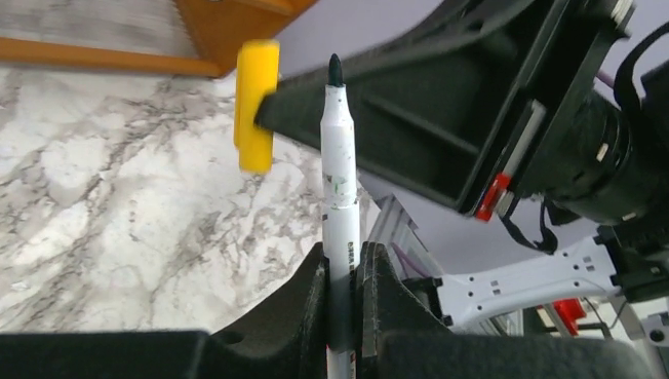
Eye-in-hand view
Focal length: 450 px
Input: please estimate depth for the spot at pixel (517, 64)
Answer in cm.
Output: 15.9cm
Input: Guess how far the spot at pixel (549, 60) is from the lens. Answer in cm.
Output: 16.3cm
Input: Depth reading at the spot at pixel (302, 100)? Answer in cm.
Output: 14.7cm
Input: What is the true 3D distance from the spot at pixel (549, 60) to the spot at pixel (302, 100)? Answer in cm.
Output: 9.5cm
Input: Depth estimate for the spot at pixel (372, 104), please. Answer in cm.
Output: 15.6cm
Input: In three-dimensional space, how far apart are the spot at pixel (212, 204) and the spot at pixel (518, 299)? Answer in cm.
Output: 36.4cm
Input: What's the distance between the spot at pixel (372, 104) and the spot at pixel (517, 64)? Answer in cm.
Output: 5.6cm
